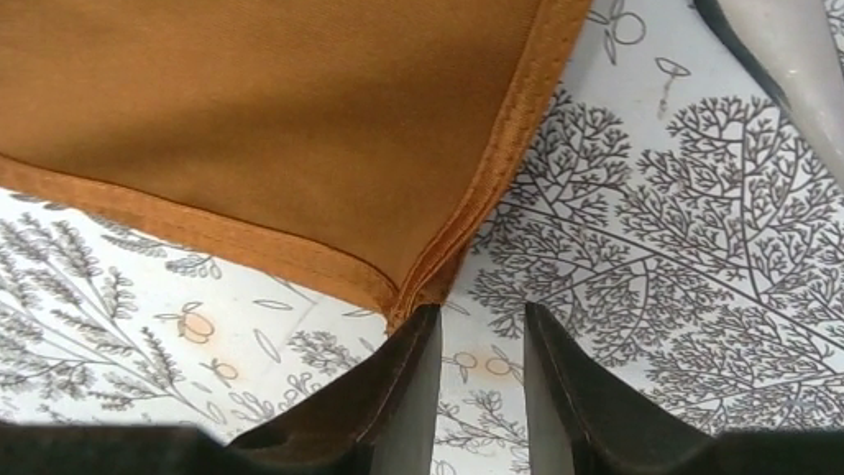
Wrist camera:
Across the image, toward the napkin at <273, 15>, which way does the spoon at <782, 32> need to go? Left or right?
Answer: left
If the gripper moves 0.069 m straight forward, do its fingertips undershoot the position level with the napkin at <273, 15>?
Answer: nope
